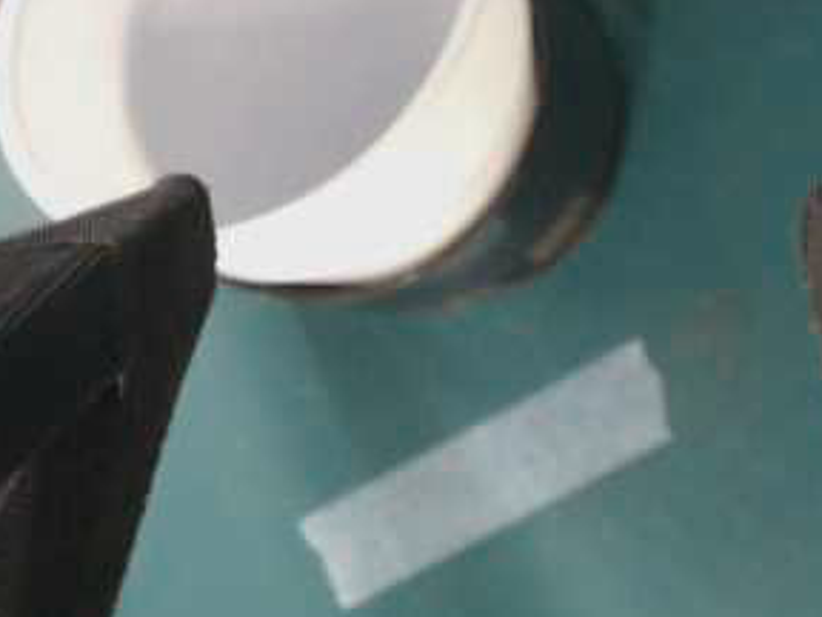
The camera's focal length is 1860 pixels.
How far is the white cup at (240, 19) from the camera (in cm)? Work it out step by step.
Physical span ≈ 7.8 cm
Endpoints: (1, 19), (532, 19)
Apparent span = 532 - 1 = 531 px
Distance from the camera = focal length * physical span / apparent span = 1860 * 7.8 / 531 = 27.3 cm
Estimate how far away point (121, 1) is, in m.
0.28
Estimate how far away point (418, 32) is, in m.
0.27
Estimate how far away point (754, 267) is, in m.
0.33
